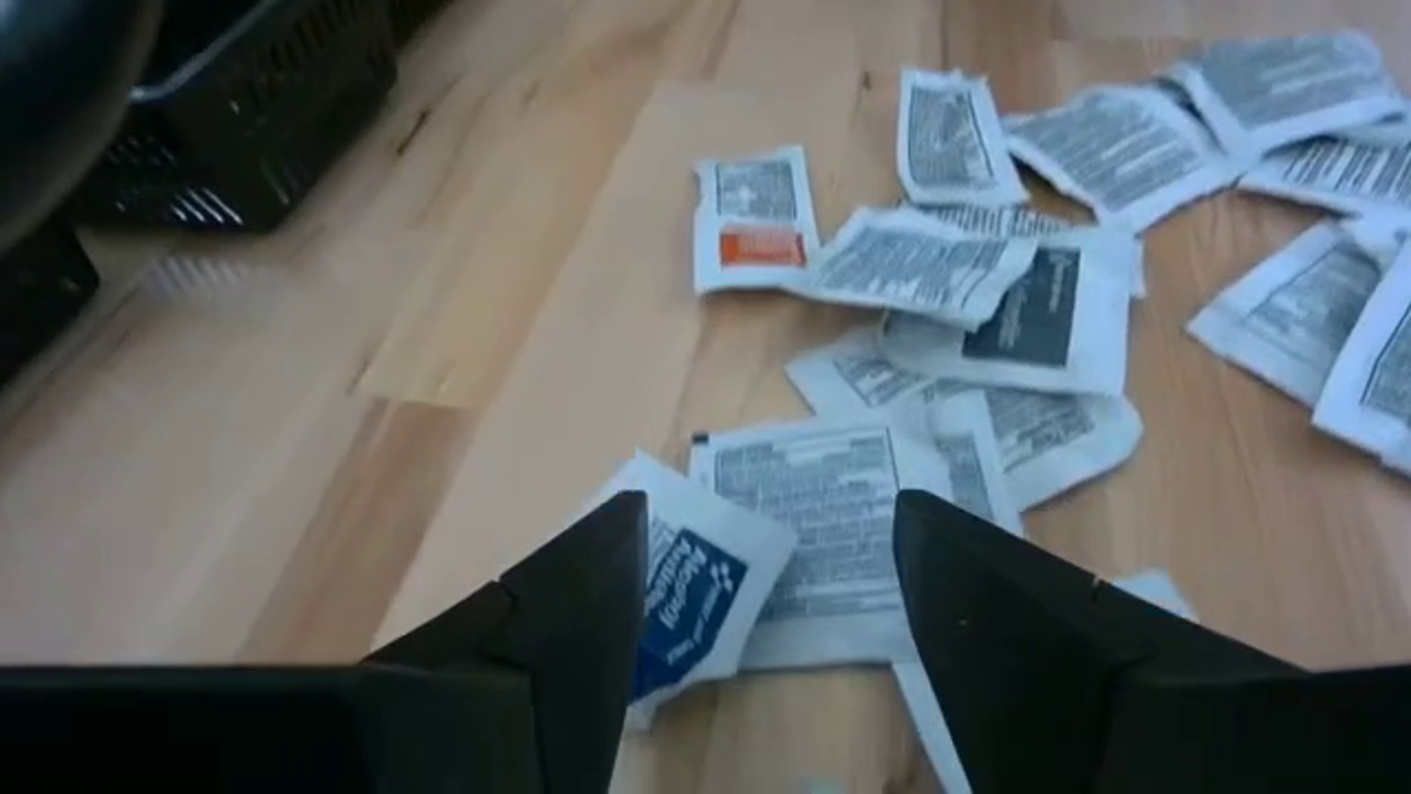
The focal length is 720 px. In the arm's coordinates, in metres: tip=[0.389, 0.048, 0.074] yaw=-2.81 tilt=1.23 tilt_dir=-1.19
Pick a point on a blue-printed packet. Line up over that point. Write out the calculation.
Blue-printed packet: at (688, 594)
Going straight down, the gripper lands at: (785, 608)
Offset right in the image: about -0.018 m
Offset up in the image: about 0.004 m
Image right, in the arm's axes = (cos(yaw), sin(yaw)) = (cos(-2.81), sin(-2.81)) = (-0.946, -0.326)
Image up, in the arm's axes = (-sin(yaw), cos(yaw)) = (0.326, -0.946)
Move = offset right * image right + offset up * image up = -0.018 * (-0.946, -0.326) + 0.004 * (0.326, -0.946) = (0.018, 0.002) m
Target = tip + move = (0.389, 0.048) + (0.018, 0.002) = (0.407, 0.050) m
Length of the move = sqrt(0.018^2 + 0.002^2) = 0.018 m
Lined up to begin with (within 0.02 m)? 0.018 < 0.02, so yes
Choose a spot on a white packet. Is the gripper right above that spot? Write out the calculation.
White packet: at (827, 519)
Going straight down, the gripper lands at: (785, 608)
Offset right in the image: about 0.009 m
Offset up in the image: about 0.016 m
Image right, in the arm's axes = (cos(yaw), sin(yaw)) = (cos(-2.81), sin(-2.81)) = (-0.946, -0.326)
Image up, in the arm's axes = (-sin(yaw), cos(yaw)) = (0.326, -0.946)
Move = offset right * image right + offset up * image up = 0.009 * (-0.946, -0.326) + 0.016 * (0.326, -0.946) = (-0.003, -0.018) m
Target = tip + move = (0.389, 0.048) + (-0.003, -0.018) = (0.386, 0.030) m
Length of the move = sqrt((-0.003)^2 + (-0.018)^2) = 0.018 m
Lined up (within 0.02 m)? 0.018 < 0.02, so yes
